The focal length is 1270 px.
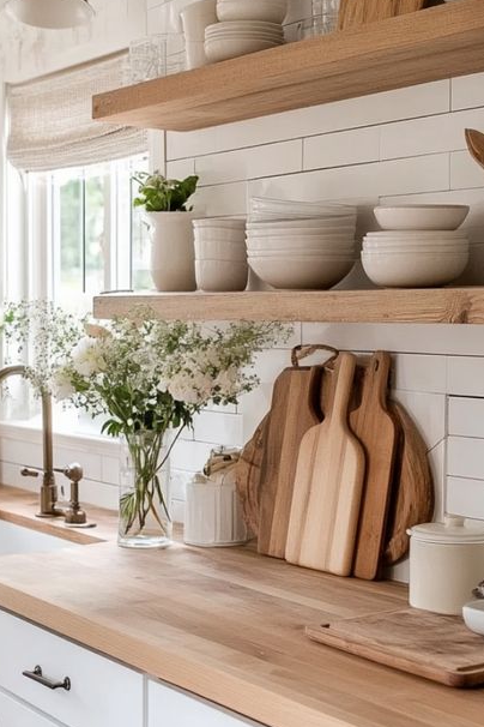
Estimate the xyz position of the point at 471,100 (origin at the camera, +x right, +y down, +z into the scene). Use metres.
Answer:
(0.41, -0.47, 2.28)

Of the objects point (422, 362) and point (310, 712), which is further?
point (422, 362)

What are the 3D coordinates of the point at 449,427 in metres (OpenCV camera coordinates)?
(0.38, 0.12, 2.35)

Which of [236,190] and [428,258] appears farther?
[236,190]

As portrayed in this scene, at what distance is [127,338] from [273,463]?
0.44 m

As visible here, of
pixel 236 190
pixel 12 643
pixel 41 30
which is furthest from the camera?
pixel 41 30

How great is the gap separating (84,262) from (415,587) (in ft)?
6.48

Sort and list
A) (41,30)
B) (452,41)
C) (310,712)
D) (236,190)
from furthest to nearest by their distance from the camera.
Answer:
1. (41,30)
2. (236,190)
3. (452,41)
4. (310,712)

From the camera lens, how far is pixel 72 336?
3018 millimetres

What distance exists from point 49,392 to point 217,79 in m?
1.15

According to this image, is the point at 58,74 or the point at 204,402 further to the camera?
the point at 58,74

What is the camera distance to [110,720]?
2.09 m

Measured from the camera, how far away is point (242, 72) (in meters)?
2.43

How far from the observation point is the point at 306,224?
2.37 m

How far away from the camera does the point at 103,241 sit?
146 inches

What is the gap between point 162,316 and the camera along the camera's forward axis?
106 inches

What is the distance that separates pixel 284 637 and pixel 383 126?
103 cm

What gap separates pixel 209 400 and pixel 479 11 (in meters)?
1.07

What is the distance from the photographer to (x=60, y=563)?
2583 millimetres

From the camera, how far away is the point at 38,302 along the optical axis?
3.76 metres

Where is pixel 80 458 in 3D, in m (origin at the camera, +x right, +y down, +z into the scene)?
(-0.46, 0.27, 3.60)

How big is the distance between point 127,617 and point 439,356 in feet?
2.49

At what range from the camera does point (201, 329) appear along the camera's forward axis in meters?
3.01
